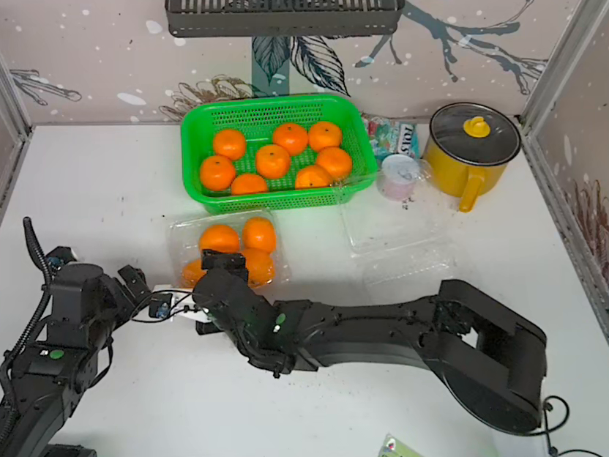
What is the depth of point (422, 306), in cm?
53.6
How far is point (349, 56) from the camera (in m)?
1.152
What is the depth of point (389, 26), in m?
0.919
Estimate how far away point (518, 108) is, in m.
1.239
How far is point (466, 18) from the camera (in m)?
1.077
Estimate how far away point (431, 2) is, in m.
1.040
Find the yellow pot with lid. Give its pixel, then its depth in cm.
(470, 145), 102.4 cm
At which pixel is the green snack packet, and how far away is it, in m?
(391, 135), 1.160 m
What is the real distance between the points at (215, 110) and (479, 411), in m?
0.785
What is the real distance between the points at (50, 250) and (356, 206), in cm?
59.2
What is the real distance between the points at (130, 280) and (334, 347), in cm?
33.6
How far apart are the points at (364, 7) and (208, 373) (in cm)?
68.2
